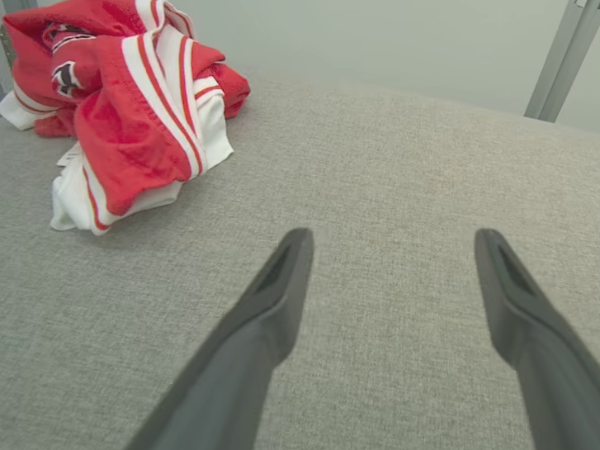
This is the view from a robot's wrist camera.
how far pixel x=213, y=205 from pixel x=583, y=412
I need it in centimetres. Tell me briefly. The vector from pixel x=213, y=205 to pixel x=583, y=412 has a length of 22.4 centimeters.
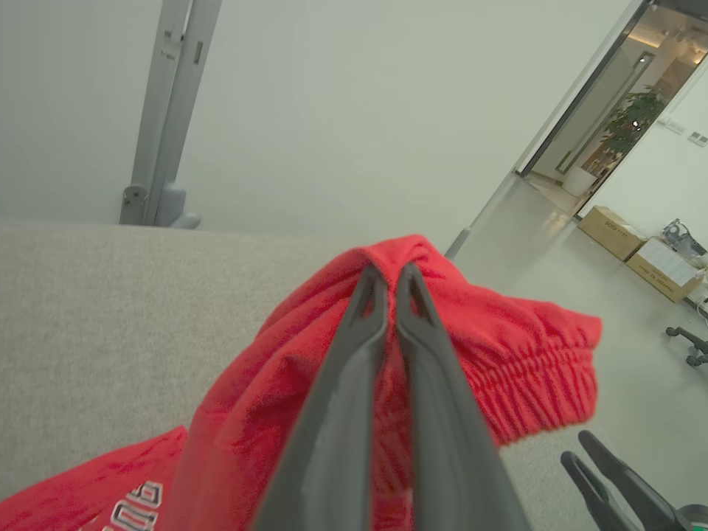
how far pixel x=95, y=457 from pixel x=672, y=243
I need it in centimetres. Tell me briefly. The vector from pixel x=95, y=457 to pixel x=672, y=243 has a length of 341.6 centimeters.
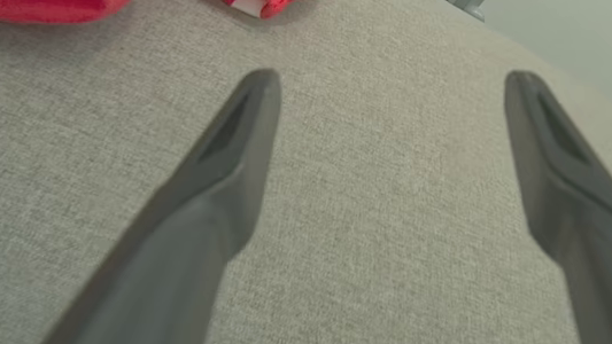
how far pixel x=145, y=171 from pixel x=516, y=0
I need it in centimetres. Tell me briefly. The vector from pixel x=145, y=171 to pixel x=516, y=0 has a length of 61.1 centimeters.
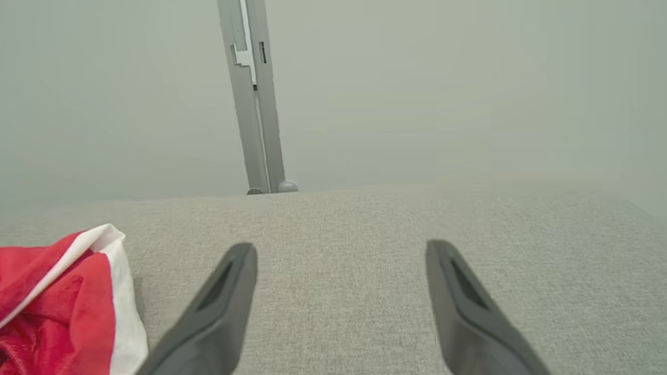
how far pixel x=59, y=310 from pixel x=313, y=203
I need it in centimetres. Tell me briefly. The vector from pixel x=59, y=310 to pixel x=313, y=203 has a length of 26.0 centimeters.
